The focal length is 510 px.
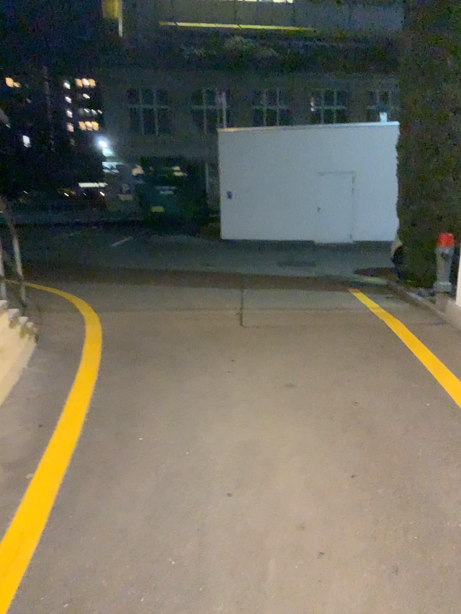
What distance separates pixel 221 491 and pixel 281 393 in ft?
4.11

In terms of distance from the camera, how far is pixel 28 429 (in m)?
3.12

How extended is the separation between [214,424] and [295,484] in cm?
79

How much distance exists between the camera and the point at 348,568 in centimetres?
195

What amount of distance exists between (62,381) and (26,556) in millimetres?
1924

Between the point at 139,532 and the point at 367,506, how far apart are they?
102 centimetres

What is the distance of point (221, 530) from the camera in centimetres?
218

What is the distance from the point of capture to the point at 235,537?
84.1 inches

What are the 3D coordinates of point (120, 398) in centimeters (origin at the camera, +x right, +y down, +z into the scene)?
(-77, 69, 356)

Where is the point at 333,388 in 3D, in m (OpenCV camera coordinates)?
(0.75, 0.64, 3.66)

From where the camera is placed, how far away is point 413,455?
273 cm

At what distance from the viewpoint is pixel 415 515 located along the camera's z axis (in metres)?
2.25

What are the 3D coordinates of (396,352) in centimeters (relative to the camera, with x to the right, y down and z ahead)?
(144, 45, 439)

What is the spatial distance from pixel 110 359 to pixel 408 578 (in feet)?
9.87

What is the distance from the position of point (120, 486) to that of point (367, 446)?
1355mm

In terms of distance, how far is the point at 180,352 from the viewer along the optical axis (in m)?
4.53

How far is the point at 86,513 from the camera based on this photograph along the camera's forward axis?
2.31m

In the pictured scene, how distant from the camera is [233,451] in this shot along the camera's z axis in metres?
2.84
